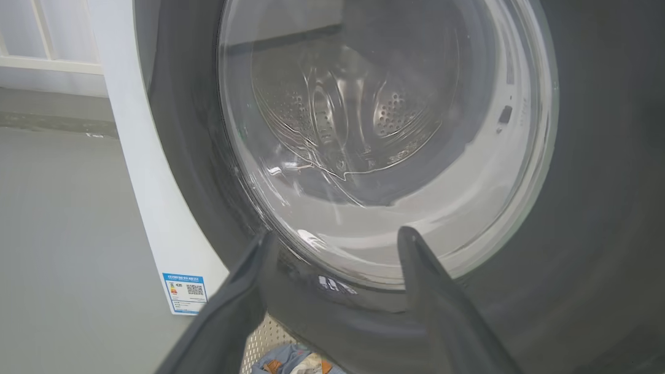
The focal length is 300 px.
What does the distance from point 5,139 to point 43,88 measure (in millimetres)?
240

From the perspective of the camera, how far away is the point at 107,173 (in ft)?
3.115

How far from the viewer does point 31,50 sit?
1019 millimetres

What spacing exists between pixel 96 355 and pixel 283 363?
315 millimetres

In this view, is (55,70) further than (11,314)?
Yes

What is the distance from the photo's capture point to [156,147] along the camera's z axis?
38.2 centimetres

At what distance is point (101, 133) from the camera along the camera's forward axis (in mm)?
1129

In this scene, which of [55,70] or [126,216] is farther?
[55,70]

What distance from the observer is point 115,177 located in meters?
0.937

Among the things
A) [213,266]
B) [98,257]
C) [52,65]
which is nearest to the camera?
[213,266]

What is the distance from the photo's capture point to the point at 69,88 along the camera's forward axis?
3.807 ft

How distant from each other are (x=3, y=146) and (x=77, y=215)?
1.817 ft

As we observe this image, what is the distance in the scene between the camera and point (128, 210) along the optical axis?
0.817 meters

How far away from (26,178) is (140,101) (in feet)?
2.826

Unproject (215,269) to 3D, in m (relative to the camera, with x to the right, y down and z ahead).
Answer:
(-0.190, 0.133, 0.501)

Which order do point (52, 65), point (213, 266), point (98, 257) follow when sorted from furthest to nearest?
point (52, 65) > point (98, 257) > point (213, 266)

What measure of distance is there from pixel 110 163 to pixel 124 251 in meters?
0.447

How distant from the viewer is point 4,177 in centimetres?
86.9

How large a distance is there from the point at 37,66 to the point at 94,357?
3.578 ft

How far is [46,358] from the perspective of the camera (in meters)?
0.493

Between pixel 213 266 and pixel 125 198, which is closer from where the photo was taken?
pixel 213 266

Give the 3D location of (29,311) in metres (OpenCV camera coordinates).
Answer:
(-0.560, 0.231, 0.555)

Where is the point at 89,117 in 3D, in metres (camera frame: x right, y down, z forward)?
(-0.877, -0.251, 1.098)
